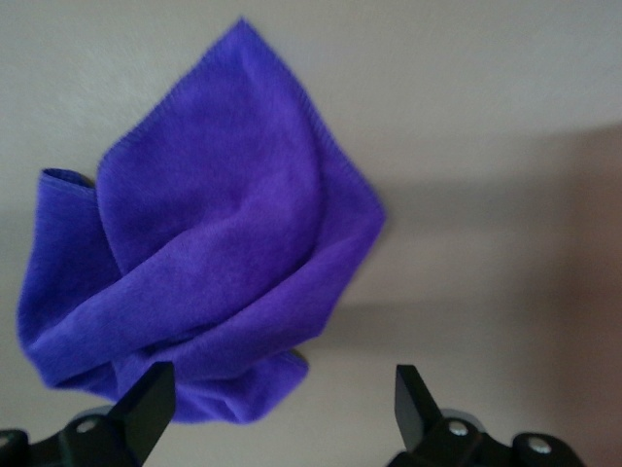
**Looking at the picture, what's the actual width of the cloth?**
0.209 m

**What is the depth value of the cloth?**
0.199 m

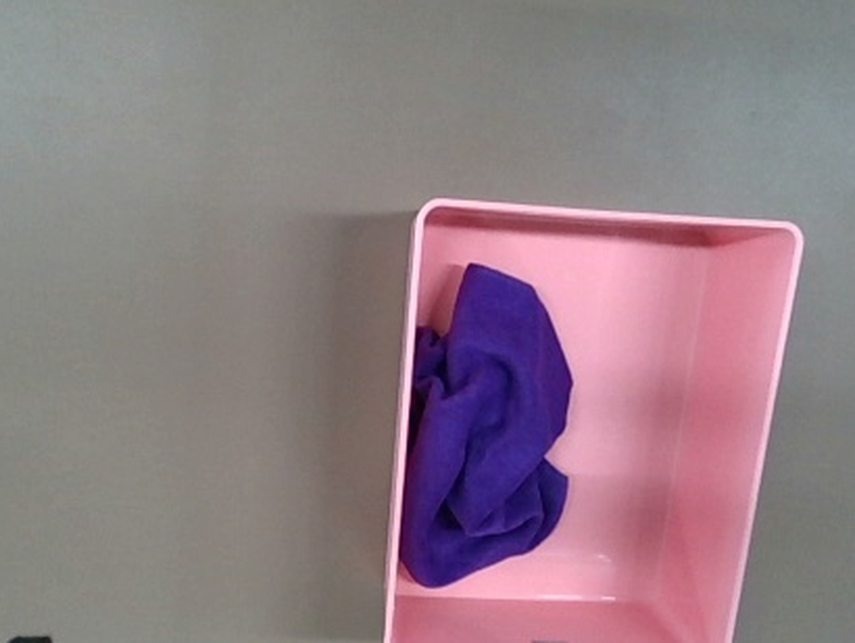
**What is the depth value of the pink bin?**
0.549 m

